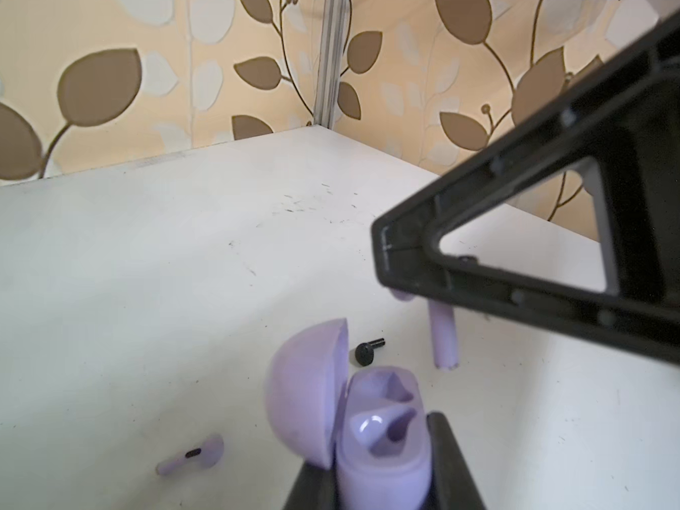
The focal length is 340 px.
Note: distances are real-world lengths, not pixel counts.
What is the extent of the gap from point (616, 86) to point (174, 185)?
0.48 m

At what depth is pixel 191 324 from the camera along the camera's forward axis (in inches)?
11.35

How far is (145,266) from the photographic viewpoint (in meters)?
0.34

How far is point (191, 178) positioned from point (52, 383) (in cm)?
29.6

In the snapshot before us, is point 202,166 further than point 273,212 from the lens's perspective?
Yes

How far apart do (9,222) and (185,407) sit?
272 millimetres

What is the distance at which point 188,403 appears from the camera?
0.24 m

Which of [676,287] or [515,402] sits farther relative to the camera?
[515,402]

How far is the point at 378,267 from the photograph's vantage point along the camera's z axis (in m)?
0.08

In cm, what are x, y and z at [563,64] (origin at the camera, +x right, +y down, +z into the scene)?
(37.4, -29.8, 50.6)

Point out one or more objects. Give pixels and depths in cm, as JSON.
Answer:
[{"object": "tiny lilac stemmed plastic earbud", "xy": [444, 340], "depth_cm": 8.1}, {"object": "small lilac plastic charging case", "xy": [385, 410], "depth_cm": 7.5}, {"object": "small black screw", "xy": [369, 349], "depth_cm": 27.4}, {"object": "white table", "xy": [111, 303], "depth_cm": 29.7}]

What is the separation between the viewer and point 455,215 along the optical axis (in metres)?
0.07

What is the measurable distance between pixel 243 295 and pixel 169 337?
0.07 m

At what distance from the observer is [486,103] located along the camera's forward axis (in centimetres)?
59.9

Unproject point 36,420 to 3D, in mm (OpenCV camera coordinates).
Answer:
(-171, 88, 223)

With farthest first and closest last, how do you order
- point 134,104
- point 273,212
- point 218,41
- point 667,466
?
point 218,41
point 134,104
point 273,212
point 667,466

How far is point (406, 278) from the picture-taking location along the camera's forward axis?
0.250 feet

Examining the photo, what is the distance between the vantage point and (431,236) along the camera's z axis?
0.242ft
